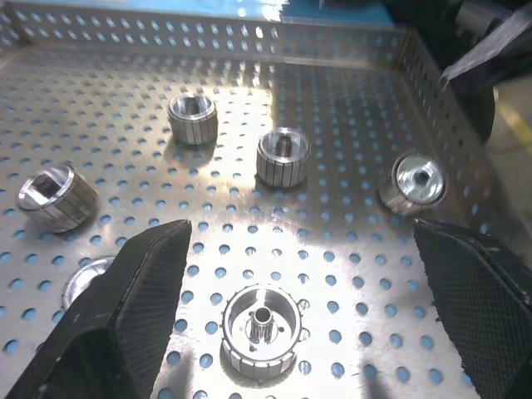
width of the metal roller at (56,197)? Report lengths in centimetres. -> 4.0 centimetres
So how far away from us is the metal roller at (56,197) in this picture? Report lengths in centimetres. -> 17.0 centimetres
